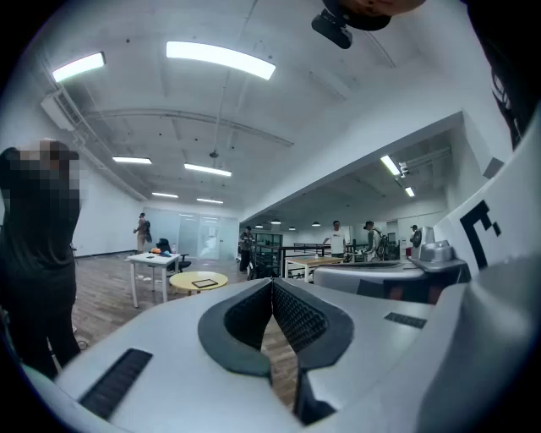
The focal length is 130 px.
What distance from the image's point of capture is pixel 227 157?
3858 mm

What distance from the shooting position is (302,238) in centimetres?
749.8

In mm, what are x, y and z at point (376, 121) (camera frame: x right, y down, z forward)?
(1304, -1178, 1101)

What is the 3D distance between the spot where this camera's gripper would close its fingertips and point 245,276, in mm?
4188

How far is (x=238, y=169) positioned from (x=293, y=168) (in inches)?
104.22

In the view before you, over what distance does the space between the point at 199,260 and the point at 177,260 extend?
156.45 inches

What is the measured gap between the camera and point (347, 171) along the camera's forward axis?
169.2cm

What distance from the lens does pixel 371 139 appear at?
1.197m

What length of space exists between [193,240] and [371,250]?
7314mm

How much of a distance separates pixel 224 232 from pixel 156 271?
13.758 feet

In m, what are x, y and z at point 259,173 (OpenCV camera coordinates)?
(-0.496, -1.676, 4.925)

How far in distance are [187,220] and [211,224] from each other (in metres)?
1.334

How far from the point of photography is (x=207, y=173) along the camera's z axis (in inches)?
193.57

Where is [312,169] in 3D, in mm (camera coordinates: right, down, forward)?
(736, -840, 2182)

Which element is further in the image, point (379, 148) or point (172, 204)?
point (172, 204)

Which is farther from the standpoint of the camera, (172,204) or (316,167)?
(172,204)

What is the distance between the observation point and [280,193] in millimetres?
3212

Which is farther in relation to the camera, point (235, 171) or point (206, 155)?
point (235, 171)

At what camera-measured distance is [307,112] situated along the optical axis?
6.735ft

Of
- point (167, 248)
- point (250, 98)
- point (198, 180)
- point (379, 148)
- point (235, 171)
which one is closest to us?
point (379, 148)

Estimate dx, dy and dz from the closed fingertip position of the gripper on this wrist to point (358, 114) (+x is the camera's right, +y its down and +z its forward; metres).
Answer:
(1.227, -1.491, 1.207)

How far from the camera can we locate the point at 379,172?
11.889ft

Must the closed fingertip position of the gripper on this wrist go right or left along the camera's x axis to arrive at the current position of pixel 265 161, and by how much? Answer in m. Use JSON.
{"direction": "left", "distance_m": 0.226}

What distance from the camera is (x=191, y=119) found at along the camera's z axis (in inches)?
78.97

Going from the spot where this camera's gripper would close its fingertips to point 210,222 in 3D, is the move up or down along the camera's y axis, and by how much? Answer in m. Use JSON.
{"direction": "down", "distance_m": 0.327}

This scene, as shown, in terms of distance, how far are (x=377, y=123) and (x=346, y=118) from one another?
1.877 ft

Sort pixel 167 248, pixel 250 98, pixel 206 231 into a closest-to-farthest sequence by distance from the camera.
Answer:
pixel 250 98
pixel 167 248
pixel 206 231
